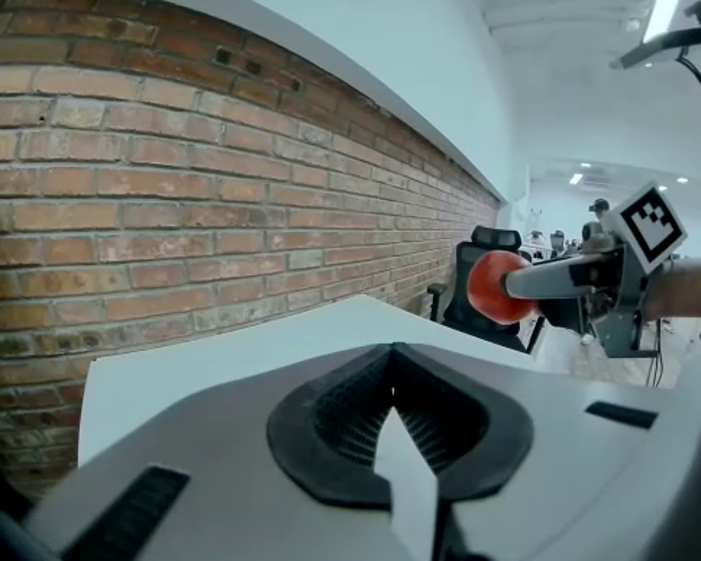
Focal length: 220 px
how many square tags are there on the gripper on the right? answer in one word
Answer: one
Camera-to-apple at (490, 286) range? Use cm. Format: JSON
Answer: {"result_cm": 17.5}
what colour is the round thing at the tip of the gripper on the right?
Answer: red
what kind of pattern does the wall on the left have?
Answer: it has rows of staggered bricks with pale mortar lines between them.
